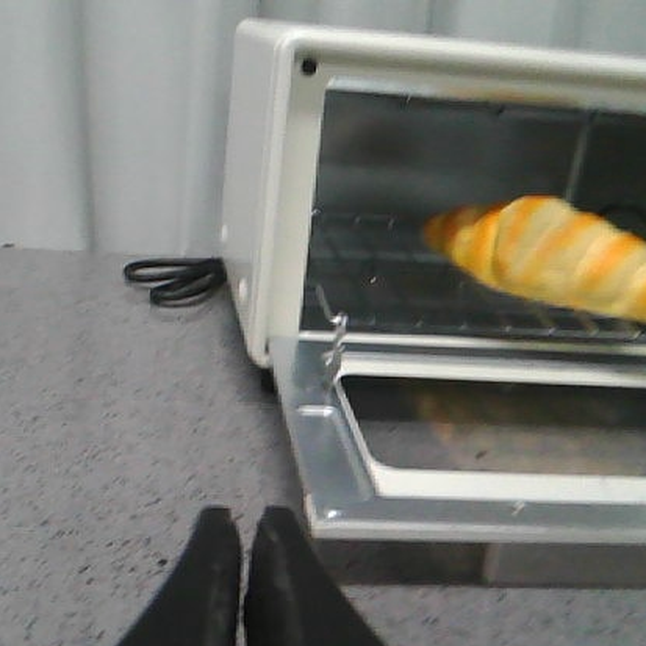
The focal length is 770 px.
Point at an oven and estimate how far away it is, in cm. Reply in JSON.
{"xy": [573, 413], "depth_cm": 45.8}
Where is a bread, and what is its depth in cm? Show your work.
Location: (535, 249)
Endpoints: (556, 303), (578, 212)
Apparent size = √((578 - 556)² + (303 - 212)²) = 94 px
Real size ≈ 5.2 cm
Distance from the camera = focal length · real size / apparent size = 770 · 5.2 / 94 = 42.6 cm
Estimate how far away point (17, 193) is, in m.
0.65
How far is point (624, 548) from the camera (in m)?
0.31
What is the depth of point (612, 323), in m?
0.45
